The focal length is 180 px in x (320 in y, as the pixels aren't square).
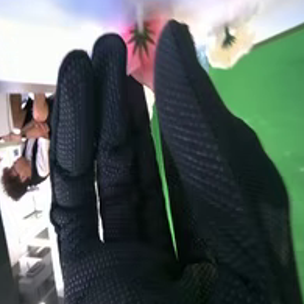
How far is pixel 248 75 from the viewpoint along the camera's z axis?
1.148 metres

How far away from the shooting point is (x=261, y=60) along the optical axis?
110.4cm

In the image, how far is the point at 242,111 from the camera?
3.919 ft

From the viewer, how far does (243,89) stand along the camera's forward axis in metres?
1.172

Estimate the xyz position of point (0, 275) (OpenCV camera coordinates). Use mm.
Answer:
(-587, 269, 657)

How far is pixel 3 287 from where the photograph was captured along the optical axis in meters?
0.666

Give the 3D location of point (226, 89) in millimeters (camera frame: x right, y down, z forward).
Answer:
(509, -240, 1217)

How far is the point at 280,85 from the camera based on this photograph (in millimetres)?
1078

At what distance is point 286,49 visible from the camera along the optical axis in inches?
40.79

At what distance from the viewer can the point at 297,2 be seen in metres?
0.187

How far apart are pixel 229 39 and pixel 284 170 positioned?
1222 mm

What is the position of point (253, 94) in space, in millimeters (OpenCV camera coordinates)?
(651, -209, 1152)

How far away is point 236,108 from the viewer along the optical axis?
1.210 meters
